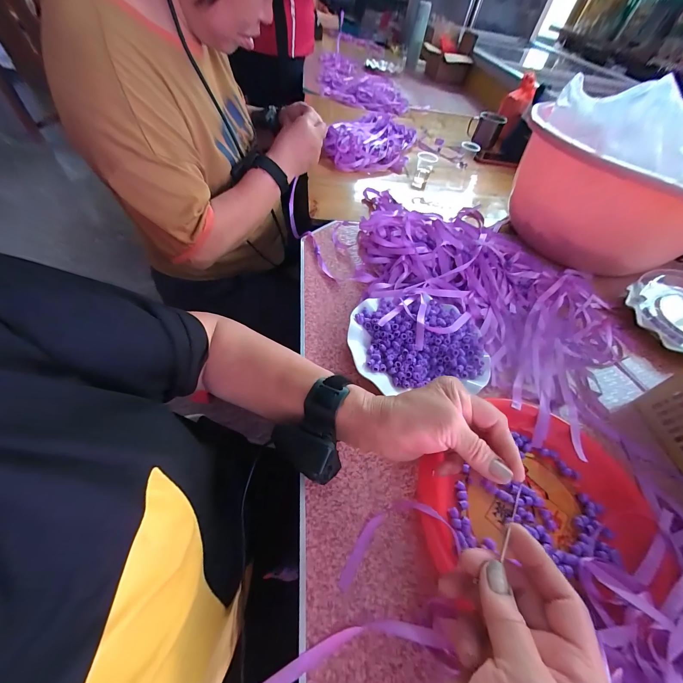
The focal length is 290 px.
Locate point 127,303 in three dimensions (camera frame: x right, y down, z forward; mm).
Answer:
(-182, -32, 244)

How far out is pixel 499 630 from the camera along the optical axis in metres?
0.166

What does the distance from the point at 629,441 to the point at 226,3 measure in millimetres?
756

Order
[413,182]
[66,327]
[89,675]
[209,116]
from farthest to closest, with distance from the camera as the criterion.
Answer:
[413,182] > [209,116] > [66,327] > [89,675]

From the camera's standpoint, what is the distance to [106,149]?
359 mm

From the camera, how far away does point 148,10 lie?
0.358 metres

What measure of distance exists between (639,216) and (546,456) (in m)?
0.413

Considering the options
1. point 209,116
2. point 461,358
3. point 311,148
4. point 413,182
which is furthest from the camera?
point 413,182

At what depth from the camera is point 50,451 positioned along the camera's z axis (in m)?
0.160

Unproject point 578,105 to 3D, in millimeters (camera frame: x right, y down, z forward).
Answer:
(358, -356, 434)

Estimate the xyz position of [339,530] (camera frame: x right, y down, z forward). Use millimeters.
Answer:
(-1, 175, 265)

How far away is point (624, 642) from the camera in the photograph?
219 millimetres

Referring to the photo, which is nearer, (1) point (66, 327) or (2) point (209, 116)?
(1) point (66, 327)

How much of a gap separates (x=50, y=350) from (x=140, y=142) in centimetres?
31.8

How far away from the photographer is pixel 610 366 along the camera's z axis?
42.9 cm

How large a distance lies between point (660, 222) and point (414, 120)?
0.894 meters

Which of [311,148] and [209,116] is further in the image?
[311,148]

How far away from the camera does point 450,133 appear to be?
1083 mm

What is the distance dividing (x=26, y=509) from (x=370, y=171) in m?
0.828

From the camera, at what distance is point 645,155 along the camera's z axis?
0.412m

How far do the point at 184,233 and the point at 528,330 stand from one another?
0.527 meters

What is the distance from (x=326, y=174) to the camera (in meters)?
0.689

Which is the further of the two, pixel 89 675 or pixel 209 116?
pixel 209 116
